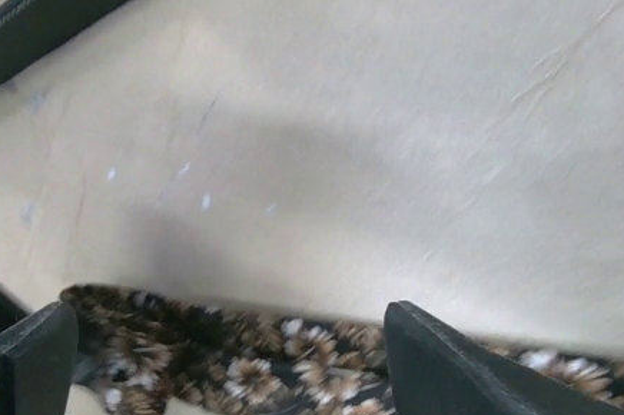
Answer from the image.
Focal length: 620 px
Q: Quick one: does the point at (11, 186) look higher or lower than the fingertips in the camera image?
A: Higher.
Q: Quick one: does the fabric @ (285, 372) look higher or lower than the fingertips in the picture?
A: Lower.
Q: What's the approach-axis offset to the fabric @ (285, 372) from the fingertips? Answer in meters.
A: 0.043 meters.
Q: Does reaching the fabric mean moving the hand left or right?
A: Right.
